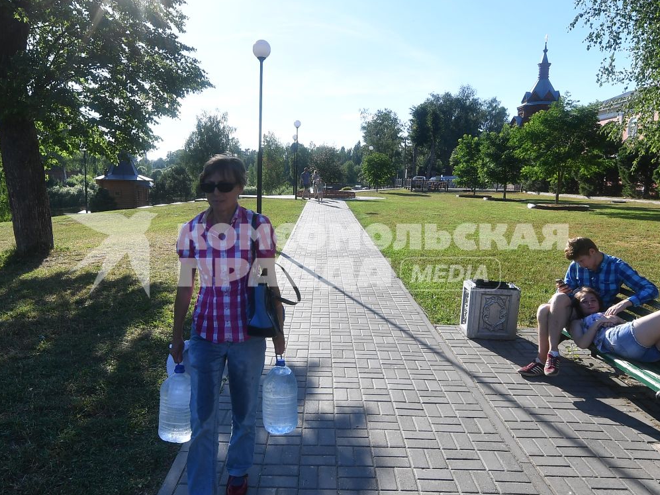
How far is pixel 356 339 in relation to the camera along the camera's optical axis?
638 cm

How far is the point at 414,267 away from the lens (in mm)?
11393

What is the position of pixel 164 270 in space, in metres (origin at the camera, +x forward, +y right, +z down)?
(10.34, -3.55, 0.51)

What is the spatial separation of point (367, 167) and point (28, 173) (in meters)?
46.8

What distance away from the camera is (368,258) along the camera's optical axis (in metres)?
12.7

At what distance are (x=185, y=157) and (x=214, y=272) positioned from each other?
5168 centimetres

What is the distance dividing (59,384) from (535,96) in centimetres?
7344

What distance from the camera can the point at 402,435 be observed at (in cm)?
398

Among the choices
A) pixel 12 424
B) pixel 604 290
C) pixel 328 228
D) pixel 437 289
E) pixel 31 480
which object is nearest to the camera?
pixel 31 480

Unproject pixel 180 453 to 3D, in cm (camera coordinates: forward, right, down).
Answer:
(357, -112, 153)

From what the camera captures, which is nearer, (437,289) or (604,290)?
(604,290)

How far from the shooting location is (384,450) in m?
3.72

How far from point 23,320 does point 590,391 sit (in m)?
7.05

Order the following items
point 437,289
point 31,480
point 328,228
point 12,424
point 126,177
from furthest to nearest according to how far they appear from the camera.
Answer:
point 126,177, point 328,228, point 437,289, point 12,424, point 31,480

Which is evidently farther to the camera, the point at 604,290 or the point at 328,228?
the point at 328,228

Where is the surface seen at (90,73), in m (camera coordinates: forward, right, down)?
(9.91, -4.90, -3.53)

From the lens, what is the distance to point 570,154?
33863 mm

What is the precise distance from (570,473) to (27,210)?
11409 millimetres

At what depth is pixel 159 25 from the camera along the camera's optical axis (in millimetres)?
10715

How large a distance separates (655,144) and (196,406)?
17034 millimetres

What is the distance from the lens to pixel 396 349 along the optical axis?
6.05m

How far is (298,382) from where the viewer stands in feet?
16.3

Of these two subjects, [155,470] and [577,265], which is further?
[577,265]
